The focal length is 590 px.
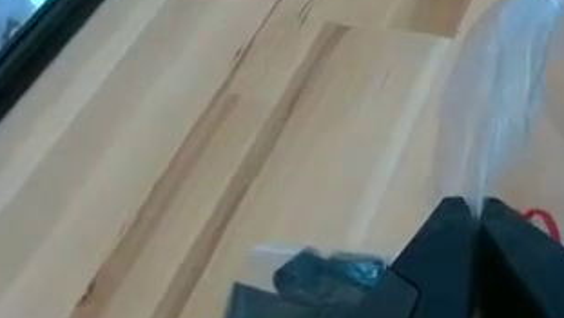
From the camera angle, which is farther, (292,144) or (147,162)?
(147,162)

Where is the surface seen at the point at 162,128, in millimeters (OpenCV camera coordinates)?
(-70, -19, 377)

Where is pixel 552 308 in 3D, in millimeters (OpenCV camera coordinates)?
(30, 17, 61)

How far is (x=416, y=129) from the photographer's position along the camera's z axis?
0.314m

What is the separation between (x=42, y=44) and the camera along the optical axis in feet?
1.461

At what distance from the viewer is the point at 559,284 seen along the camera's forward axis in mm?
67

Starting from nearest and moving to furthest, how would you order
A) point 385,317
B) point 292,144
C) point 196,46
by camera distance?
point 385,317, point 292,144, point 196,46

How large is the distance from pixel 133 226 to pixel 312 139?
4.26 inches

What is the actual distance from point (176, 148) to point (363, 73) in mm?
118

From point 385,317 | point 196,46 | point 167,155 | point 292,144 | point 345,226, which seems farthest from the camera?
point 196,46

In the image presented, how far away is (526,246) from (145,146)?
12.48 inches

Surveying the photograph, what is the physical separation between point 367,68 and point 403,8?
0.052m

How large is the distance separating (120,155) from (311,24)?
0.141 m

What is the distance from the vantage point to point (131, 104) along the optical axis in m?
0.397

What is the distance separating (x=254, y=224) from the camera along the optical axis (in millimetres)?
319

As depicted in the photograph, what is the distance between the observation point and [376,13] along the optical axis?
1.216 ft

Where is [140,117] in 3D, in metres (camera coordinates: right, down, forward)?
(-0.085, -0.026, 0.389)

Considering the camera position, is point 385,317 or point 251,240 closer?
point 385,317

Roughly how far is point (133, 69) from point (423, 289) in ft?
1.219

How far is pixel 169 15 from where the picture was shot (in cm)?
43.4

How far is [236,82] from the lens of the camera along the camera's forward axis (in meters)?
0.378

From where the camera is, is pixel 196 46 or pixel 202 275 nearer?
pixel 202 275

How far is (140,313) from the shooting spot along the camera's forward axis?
314 mm
